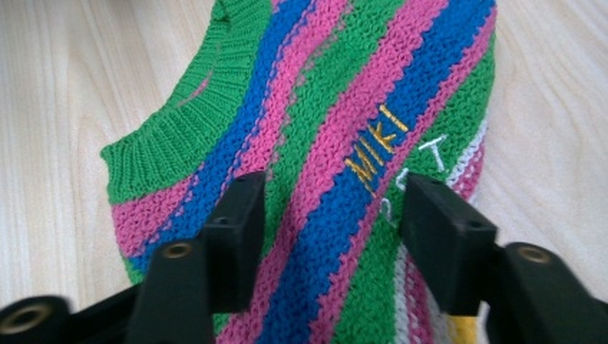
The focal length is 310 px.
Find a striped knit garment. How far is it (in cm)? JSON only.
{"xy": [330, 96], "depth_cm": 9.4}
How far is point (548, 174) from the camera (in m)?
0.12
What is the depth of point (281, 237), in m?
0.09
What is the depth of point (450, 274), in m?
0.07
